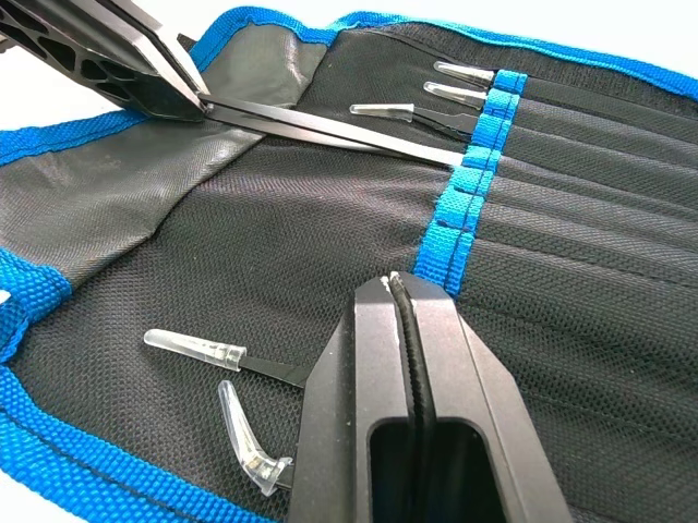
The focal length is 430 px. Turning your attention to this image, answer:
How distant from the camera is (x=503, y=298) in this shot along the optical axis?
0.10m

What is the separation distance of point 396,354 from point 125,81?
136mm

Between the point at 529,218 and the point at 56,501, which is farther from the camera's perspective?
the point at 529,218

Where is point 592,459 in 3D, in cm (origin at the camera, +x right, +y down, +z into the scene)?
(4.8, 4.0, 8.2)

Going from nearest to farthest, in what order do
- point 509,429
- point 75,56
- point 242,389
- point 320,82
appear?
point 509,429 < point 242,389 < point 75,56 < point 320,82

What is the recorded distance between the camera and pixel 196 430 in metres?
0.09

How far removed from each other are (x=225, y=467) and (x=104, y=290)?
59 millimetres

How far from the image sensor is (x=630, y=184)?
135mm

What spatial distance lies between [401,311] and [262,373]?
39 millimetres

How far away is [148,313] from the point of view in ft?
0.35

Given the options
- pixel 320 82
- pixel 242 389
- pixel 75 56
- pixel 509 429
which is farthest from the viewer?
pixel 320 82

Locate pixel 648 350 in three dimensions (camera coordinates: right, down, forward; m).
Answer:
(0.066, 0.020, 0.092)

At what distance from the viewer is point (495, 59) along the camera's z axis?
0.18 m

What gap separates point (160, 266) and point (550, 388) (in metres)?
0.10

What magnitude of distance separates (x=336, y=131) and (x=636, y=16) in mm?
184

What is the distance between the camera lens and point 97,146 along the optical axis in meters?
0.15

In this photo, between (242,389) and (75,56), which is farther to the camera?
(75,56)

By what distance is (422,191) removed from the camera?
0.13 metres

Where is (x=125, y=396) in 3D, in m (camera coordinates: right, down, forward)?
(-0.050, 0.031, 0.094)

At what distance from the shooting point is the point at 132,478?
79 mm

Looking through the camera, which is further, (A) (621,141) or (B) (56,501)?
(A) (621,141)

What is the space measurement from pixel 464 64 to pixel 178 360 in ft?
0.54

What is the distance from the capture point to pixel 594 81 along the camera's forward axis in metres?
0.18
